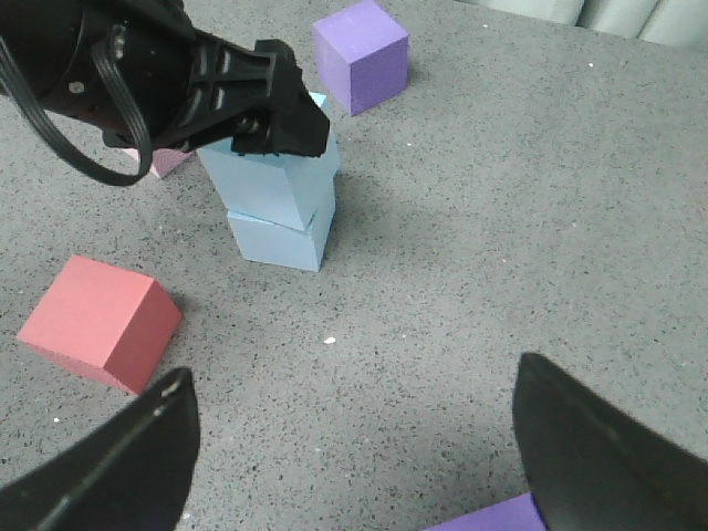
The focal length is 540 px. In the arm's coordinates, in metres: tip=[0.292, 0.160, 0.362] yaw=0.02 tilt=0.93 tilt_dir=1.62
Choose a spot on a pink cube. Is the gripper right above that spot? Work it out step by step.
Pink cube: at (104, 321)
Where the gripper would land: below the picture
Error right in the picture ≈ -0.162 m
Error up in the picture ≈ 0.109 m
Picture right, in the arm's axes = (cos(yaw), sin(yaw)) = (cos(0.02), sin(0.02)) = (1.000, 0.020)
Picture up, in the arm's axes = (-sin(yaw), cos(yaw)) = (-0.020, 1.000)
Move = error right × picture right + error up × picture up = -0.162 × (1.000, 0.020) + 0.109 × (-0.020, 1.000) = (-0.164, 0.106) m
New position = tip + move = (0.292, 0.160) + (-0.164, 0.106) = (0.128, 0.266) m
Length of the move = √((-0.164)² + 0.106²) = 0.195 m
Lined up (within 0.02 m)? 0.195 ≥ 0.02, so no
